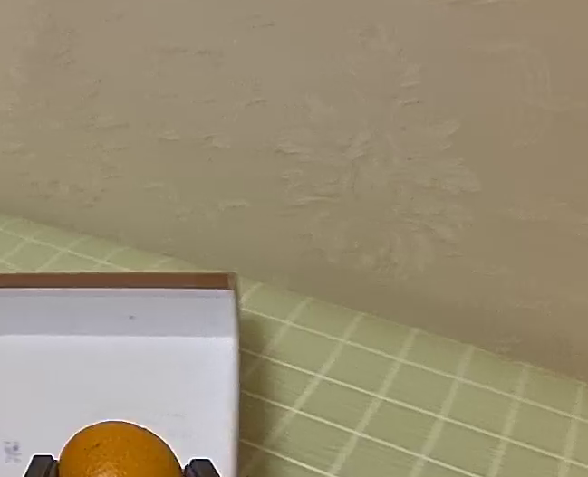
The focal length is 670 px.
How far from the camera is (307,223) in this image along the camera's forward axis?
1.486 feet

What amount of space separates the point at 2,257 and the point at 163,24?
21.1 cm

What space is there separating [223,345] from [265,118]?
0.489 ft

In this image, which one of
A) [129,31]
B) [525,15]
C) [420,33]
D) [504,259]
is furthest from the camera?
[129,31]

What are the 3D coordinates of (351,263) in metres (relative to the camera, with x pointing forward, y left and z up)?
(0.450, -0.039, -0.016)

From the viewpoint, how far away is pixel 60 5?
0.464m

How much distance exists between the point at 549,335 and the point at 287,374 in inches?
6.73

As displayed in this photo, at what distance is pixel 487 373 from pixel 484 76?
0.167 m

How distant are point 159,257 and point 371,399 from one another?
204mm

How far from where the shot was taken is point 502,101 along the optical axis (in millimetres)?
368

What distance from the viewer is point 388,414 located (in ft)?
1.150

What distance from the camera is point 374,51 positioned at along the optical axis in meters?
0.388

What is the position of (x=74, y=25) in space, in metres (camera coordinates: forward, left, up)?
(0.466, 0.154, 0.161)

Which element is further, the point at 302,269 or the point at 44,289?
the point at 302,269

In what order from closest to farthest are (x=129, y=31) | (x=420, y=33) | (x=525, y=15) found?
(x=525, y=15)
(x=420, y=33)
(x=129, y=31)

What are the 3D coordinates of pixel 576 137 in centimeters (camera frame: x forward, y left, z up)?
(35.5, -16.1, 5.9)

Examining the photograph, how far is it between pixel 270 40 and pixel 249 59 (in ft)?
0.066

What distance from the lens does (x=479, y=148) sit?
0.385m

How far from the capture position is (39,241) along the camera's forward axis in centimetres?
49.8

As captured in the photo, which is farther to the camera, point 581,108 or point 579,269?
point 579,269

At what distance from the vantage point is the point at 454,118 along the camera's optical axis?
1.258 feet

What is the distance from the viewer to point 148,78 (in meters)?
0.459

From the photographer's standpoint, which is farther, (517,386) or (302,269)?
(302,269)
